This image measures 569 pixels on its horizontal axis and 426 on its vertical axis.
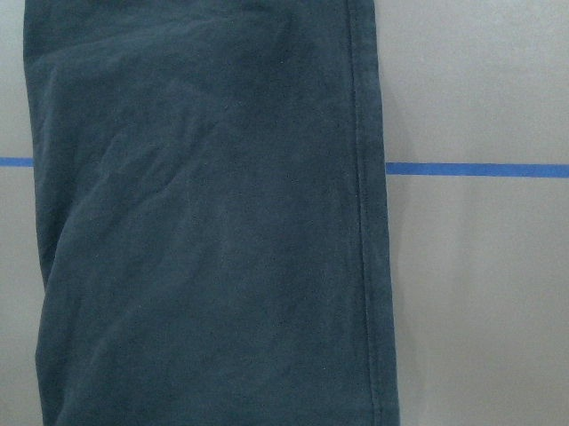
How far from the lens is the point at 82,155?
1.375 ft

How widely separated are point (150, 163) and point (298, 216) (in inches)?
6.17

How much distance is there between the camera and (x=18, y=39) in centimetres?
45.7

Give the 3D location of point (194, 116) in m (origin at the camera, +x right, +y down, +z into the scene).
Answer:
(-0.086, -0.090, 0.387)

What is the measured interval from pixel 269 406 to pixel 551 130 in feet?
1.04

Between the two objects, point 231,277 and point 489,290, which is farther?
point 231,277

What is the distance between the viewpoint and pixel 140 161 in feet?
1.32

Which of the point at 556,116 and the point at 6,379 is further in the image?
the point at 6,379

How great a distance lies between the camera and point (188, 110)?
388mm

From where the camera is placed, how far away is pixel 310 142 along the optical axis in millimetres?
352

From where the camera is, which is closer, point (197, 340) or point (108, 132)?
point (197, 340)

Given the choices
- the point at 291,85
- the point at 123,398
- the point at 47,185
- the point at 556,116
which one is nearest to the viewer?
the point at 556,116

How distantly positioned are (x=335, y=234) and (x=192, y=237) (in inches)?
5.29

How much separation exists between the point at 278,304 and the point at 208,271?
7.3cm

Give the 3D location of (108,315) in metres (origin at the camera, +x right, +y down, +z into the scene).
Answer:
(-0.172, 0.101, 0.401)

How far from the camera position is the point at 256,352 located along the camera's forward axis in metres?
0.36

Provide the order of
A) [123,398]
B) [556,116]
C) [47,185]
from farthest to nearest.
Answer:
1. [47,185]
2. [123,398]
3. [556,116]

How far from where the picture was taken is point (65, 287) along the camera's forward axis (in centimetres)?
41.4

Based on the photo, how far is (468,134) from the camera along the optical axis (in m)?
0.32

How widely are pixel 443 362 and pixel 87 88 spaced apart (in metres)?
0.41

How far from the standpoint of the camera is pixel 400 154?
33.6 cm

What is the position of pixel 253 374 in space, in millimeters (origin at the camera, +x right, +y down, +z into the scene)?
(-28, 143, 361)

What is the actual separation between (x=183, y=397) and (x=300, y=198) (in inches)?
8.39
